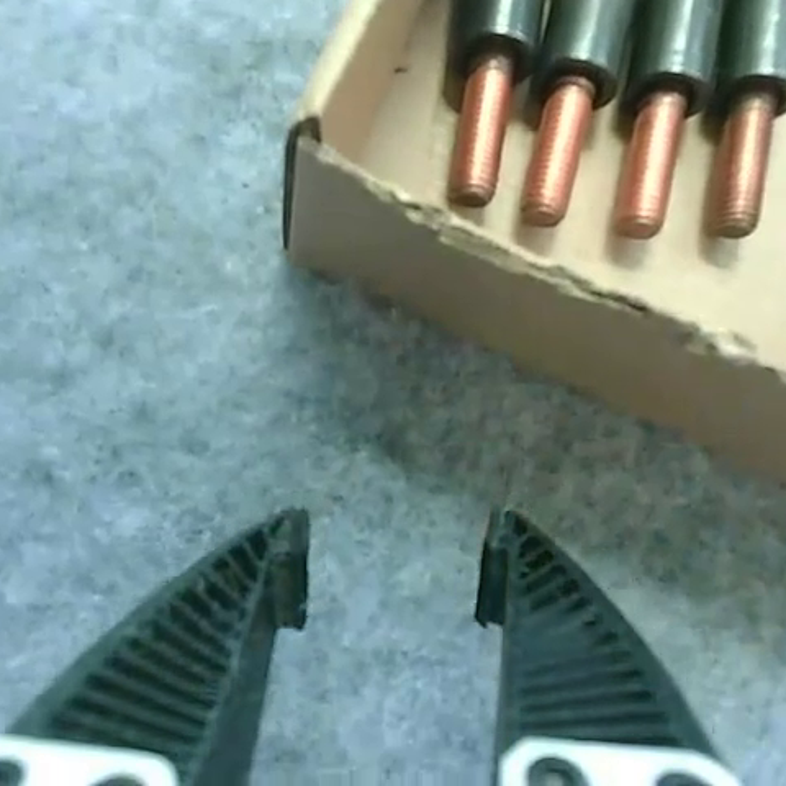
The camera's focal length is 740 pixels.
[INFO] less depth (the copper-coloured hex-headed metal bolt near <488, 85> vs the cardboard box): The cardboard box
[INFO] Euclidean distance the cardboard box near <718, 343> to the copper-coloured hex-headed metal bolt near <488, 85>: 0.08 meters
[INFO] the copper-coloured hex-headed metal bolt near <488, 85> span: 0.03 meters
